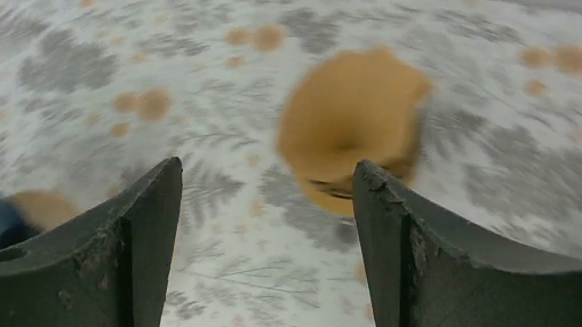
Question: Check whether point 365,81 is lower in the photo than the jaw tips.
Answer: Nope.

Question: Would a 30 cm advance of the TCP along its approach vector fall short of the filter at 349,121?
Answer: Nope.

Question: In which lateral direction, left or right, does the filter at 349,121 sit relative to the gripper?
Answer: Right.

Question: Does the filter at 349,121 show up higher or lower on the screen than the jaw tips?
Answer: Higher.

